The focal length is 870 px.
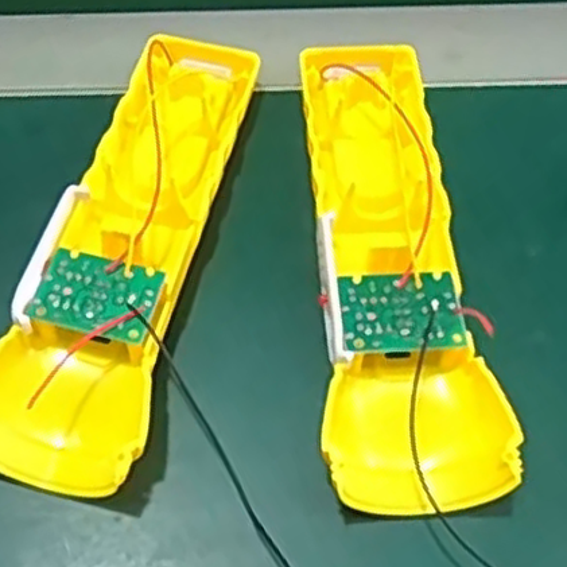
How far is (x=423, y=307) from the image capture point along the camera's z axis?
0.851 feet

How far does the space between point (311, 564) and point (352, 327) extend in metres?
0.07

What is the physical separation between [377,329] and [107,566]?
0.10 metres

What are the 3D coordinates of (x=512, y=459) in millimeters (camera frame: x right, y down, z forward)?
(61, 47, 240)

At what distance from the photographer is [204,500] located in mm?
258

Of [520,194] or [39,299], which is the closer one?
[39,299]

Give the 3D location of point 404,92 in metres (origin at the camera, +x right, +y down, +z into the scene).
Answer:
(0.043, -0.068, 0.309)

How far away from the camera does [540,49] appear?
0.34m

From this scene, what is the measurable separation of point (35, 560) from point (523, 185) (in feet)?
0.65

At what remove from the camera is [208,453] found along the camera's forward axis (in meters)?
0.26

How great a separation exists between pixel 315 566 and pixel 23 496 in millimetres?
86

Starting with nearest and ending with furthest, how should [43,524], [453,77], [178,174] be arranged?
[43,524], [178,174], [453,77]

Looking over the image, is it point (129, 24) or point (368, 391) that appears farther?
point (129, 24)

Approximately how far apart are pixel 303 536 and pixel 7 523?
85mm

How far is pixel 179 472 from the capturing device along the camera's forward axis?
10.28 inches

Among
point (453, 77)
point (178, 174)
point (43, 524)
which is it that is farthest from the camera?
point (453, 77)

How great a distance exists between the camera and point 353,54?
316mm

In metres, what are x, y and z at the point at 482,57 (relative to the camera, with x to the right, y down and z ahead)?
(0.077, -0.088, 0.335)

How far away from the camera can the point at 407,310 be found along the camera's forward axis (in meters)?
0.26

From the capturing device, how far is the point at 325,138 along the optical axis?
0.30 metres

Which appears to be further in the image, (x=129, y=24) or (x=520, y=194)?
(x=129, y=24)

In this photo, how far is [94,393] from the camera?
0.26 metres

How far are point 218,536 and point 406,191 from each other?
0.408 ft
